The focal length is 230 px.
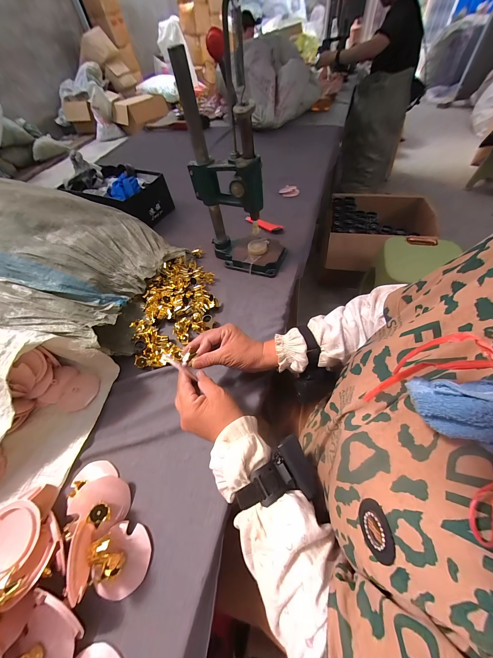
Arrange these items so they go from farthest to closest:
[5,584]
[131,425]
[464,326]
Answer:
[131,425], [5,584], [464,326]

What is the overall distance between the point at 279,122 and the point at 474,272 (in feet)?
4.46

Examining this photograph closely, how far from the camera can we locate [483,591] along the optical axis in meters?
0.12

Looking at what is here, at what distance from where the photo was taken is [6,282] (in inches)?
19.28

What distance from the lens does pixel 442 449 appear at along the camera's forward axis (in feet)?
0.56

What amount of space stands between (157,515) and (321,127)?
156.3cm

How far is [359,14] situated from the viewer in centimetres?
119.1

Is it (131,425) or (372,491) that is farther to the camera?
(131,425)

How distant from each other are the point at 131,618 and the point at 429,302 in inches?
20.48

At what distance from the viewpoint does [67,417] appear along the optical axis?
434mm

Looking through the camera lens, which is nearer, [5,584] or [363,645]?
[363,645]

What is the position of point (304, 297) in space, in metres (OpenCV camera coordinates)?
(0.366, -0.199, 1.444)

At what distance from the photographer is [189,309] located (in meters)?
0.55

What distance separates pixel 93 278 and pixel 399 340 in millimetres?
620

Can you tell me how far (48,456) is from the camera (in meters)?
0.40

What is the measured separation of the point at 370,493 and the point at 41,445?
1.736ft

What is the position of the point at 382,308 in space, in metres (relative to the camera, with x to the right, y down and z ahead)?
(0.199, -0.030, 0.335)

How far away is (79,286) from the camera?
515mm

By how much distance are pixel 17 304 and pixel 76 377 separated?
0.18m

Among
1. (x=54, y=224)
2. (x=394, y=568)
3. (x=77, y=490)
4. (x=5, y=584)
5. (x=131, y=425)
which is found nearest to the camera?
(x=394, y=568)

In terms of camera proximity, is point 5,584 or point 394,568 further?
point 5,584

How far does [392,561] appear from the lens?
0.554ft

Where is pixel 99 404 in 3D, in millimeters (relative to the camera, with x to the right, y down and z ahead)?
(-287, 146, 445)
